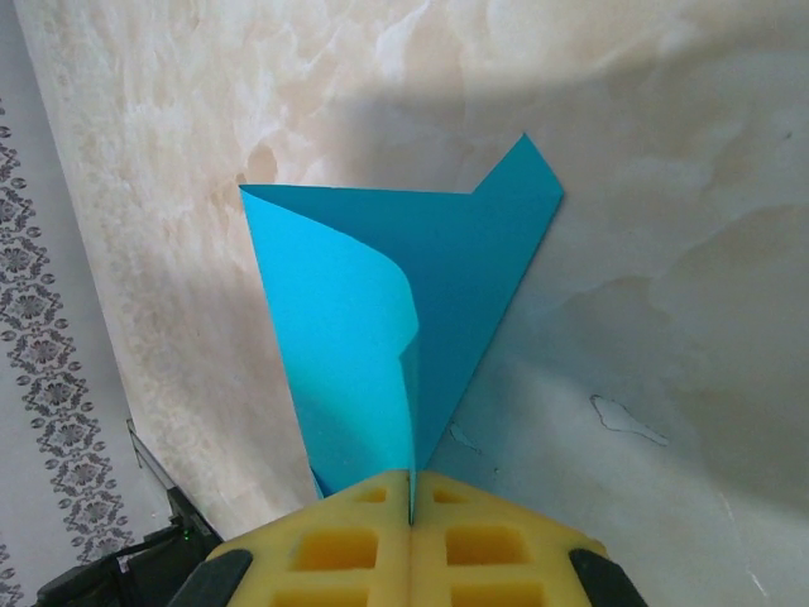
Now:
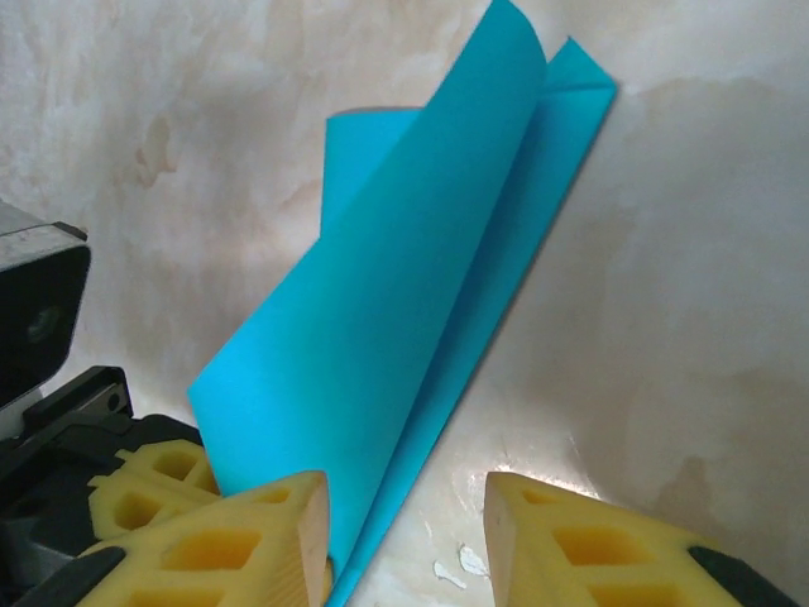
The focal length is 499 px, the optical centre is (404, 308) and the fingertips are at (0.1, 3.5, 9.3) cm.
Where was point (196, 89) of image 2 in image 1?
[309, 122]
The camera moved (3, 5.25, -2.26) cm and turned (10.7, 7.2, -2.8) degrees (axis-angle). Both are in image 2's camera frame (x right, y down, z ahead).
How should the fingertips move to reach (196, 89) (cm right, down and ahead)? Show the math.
Match in image 1: (309, 122)
Lens distortion: small
With the camera's turn undone = (309, 122) rotated by (-10.7, -7.2, 2.8) degrees = (256, 213)
Shift in y = 213 - 89 = 124 px
Pixels from centre = 213 - 308 = -95 px
Depth = (focal length * move down - pixels from centre * move ahead) / shift = (499 * 5.25 - (-95) * (-2.26)) / 124 = (2619.75 - 214.7) / 124 = 2405.05 / 124 = 19.4 cm
Right of the camera = (x - centre x) * depth / focal length = (196 - 404) * 19.4 / 499 = -8.1 cm
Down from the camera = (y - centre y) * depth / focal length = (89 - 308) * 19.4 / 499 = -8.5 cm
From the fingertips = (right, down, depth) - fingertips = (-8.1, -8.5, 19.4) - (0.1, 3.5, 9.3) = (-8.2, -12.0, 10.1) cm
Between the fingers? no
